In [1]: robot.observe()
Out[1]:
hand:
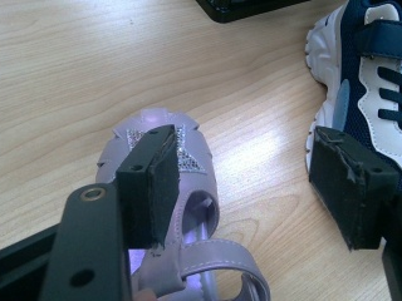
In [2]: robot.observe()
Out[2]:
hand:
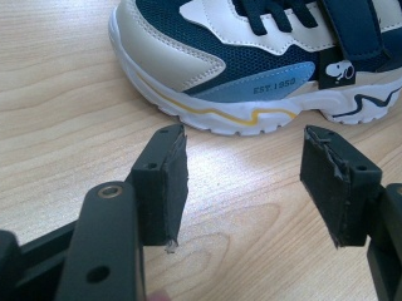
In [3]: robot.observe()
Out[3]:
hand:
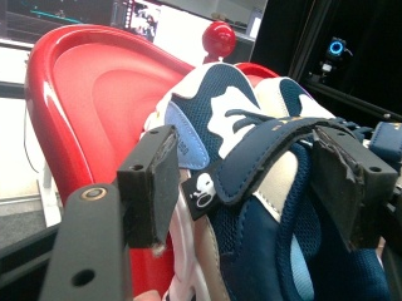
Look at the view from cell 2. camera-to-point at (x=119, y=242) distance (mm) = 57
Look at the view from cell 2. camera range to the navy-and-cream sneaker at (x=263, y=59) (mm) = 140
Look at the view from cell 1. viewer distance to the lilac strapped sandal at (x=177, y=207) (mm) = 107
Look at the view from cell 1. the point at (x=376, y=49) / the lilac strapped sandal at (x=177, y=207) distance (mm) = 150
